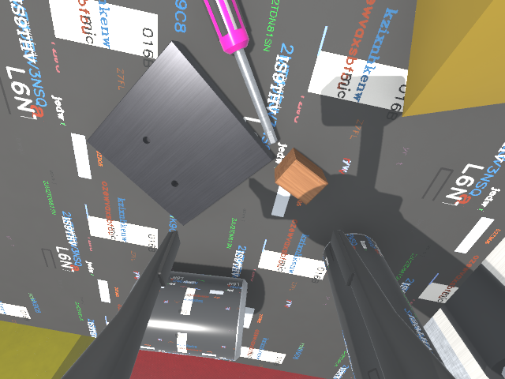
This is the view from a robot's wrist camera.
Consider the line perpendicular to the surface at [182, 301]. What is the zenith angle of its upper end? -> 69°
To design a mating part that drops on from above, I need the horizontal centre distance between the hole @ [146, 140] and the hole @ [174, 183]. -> 4.1 cm
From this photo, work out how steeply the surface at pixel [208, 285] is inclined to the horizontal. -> 82°
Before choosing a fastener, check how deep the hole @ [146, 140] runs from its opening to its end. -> 0.5 cm
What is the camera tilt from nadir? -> 29°
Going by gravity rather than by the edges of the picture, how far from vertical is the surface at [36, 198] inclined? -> 90°
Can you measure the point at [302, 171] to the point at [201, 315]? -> 15.6 cm
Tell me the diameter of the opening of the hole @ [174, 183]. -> 0.6 cm
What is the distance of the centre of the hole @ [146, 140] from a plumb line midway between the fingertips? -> 9.2 cm
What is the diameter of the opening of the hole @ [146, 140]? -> 0.6 cm
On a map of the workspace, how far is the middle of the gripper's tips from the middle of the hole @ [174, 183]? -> 7.5 cm
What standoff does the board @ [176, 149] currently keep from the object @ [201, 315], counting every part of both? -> 5.8 cm
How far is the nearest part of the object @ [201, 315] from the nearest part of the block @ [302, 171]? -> 10.9 cm
